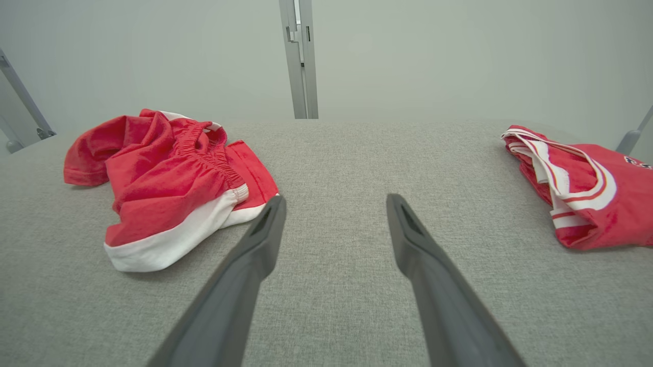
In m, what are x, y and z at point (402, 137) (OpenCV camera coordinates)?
(0.116, -0.067, 0.379)

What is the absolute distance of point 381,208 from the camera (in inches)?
9.89

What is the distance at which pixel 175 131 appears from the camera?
1.105 ft

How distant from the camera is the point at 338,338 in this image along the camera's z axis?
16.7 centimetres

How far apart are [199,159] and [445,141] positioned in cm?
32.1

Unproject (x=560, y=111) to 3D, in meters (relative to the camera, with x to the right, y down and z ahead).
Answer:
(0.678, -0.204, 0.695)

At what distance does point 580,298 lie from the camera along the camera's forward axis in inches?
6.90

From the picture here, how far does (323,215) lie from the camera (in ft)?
0.806

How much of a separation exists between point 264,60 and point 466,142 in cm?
58.9

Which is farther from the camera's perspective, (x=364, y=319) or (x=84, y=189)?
(x=84, y=189)

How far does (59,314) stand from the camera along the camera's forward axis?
186mm

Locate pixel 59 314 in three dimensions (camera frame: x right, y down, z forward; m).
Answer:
(-0.209, 0.105, 0.186)

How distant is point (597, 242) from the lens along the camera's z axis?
0.637 feet

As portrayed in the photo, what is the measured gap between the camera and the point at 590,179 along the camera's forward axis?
0.233 meters

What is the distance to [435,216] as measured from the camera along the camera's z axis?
9.46 inches

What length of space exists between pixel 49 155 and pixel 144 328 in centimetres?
43.5

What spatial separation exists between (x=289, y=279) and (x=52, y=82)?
1183mm

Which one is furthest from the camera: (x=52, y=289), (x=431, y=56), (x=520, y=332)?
(x=431, y=56)

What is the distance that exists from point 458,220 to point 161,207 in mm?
257

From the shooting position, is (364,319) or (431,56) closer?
(364,319)

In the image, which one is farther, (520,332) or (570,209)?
(570,209)

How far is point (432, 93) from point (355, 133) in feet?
1.448

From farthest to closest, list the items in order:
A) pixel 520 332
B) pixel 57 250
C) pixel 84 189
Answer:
1. pixel 84 189
2. pixel 57 250
3. pixel 520 332
